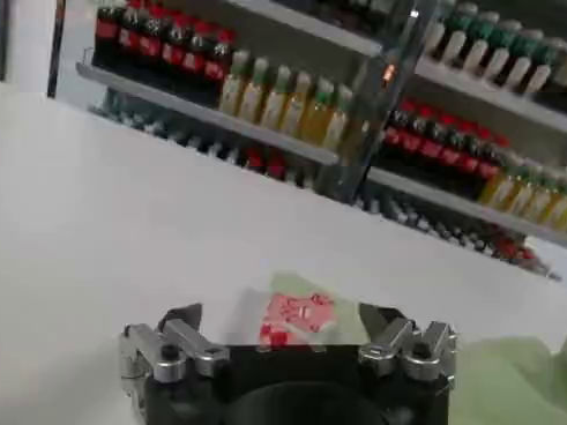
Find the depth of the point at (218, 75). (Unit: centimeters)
120.0
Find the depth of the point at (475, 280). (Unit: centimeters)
51.0
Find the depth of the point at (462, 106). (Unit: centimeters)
153.1
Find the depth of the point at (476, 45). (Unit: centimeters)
121.7
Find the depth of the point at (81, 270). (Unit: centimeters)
25.0
